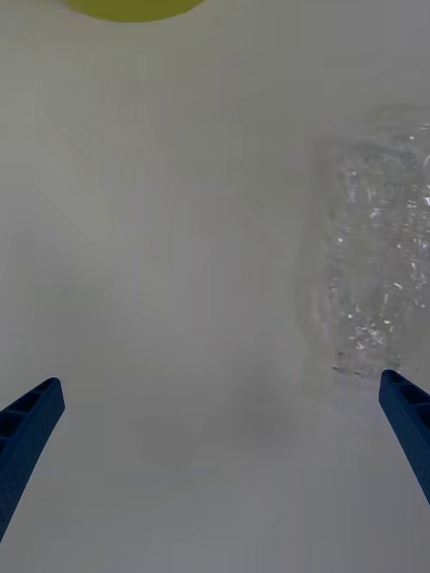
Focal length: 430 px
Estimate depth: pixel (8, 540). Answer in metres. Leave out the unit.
0.259
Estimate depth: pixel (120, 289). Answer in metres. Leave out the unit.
0.273
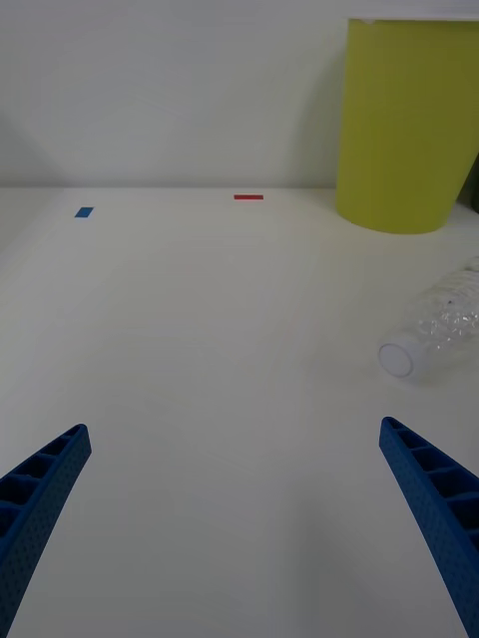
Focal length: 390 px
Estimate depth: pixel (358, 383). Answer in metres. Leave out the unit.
0.314
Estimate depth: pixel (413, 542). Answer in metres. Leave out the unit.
0.221
